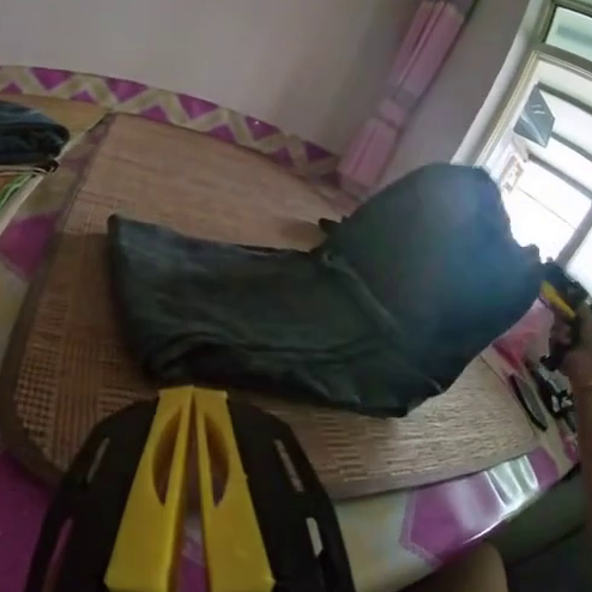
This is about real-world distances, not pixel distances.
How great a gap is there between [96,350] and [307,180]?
1962 mm

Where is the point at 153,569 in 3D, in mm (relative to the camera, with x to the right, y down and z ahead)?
(-25, 53, 47)

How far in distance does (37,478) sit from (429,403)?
0.53 meters

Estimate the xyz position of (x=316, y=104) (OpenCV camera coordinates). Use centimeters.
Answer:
(21.1, -135.5, 231.1)

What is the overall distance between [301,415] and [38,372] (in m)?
0.25

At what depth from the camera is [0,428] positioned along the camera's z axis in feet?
0.49

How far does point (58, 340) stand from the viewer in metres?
0.25

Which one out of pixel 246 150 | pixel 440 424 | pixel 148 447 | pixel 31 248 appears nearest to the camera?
pixel 148 447

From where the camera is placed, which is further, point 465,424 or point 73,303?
point 465,424

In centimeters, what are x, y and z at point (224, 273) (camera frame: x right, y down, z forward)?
(-10.0, -3.3, 48.2)

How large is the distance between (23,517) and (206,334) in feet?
0.73

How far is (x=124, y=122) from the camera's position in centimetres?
142.2

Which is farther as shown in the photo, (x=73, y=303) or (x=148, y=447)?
(x=73, y=303)

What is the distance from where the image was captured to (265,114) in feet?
7.30

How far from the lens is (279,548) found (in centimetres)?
5.9

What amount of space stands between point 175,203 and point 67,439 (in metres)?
0.60

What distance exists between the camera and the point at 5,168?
454mm

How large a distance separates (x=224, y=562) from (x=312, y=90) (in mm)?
2649

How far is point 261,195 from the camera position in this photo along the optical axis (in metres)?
1.13

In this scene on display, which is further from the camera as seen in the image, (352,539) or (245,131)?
(245,131)

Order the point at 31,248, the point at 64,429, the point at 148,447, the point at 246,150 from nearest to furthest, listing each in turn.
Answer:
1. the point at 148,447
2. the point at 64,429
3. the point at 31,248
4. the point at 246,150

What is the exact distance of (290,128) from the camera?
234.4 centimetres

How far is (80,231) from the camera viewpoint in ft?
1.38
